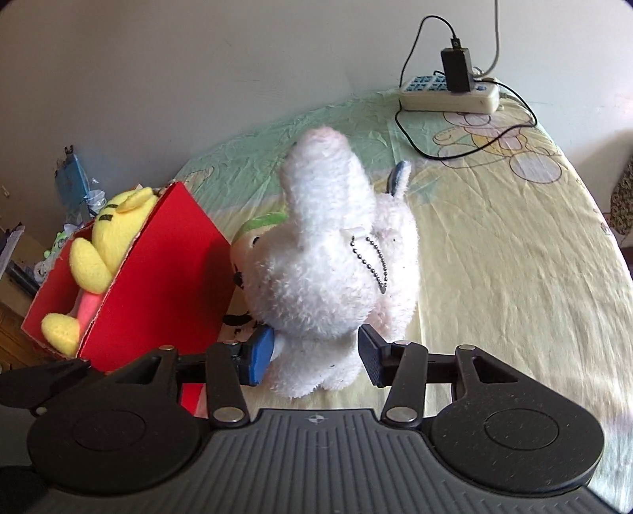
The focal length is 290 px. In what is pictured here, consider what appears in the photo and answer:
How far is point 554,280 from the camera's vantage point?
7.13 inches

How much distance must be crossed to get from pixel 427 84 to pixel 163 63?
57.7 centimetres

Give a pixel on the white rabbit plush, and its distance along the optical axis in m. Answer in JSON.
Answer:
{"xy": [328, 269], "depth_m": 0.119}

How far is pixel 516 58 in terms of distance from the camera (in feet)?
1.28

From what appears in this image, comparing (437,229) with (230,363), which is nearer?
(230,363)

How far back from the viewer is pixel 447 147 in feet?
1.10

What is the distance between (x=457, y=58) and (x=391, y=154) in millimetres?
180

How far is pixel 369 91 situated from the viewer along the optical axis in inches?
21.08

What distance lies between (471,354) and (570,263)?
194 millimetres

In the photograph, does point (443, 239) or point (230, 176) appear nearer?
point (443, 239)

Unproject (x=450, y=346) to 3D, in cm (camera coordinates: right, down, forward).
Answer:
(9.6, 6.6, 19.1)

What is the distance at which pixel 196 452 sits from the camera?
0.04 m

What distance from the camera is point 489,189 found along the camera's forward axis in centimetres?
26.7

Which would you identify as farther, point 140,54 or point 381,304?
point 140,54

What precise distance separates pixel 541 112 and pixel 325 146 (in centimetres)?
68.2

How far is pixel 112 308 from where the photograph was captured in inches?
6.92

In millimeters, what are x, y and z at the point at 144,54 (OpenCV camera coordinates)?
(-413, -479, 484)

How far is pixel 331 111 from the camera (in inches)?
21.46
